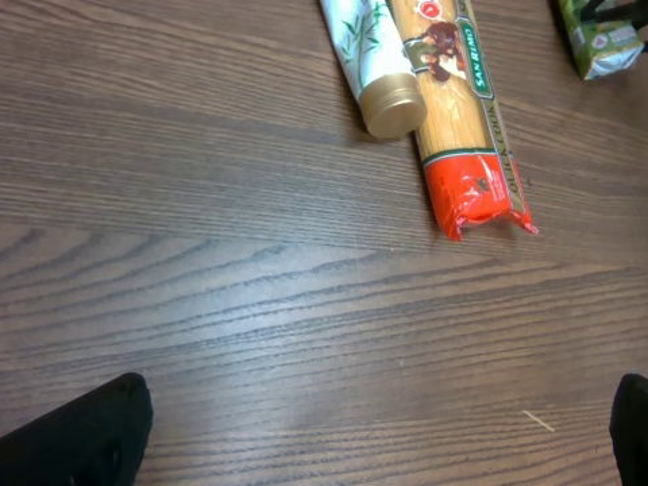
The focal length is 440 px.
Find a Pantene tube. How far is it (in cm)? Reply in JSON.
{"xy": [365, 35], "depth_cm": 33.2}
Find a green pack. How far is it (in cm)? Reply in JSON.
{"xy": [605, 42], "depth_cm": 43.6}
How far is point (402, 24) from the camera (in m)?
0.359
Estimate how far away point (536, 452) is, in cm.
33.7
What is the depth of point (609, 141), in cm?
46.2
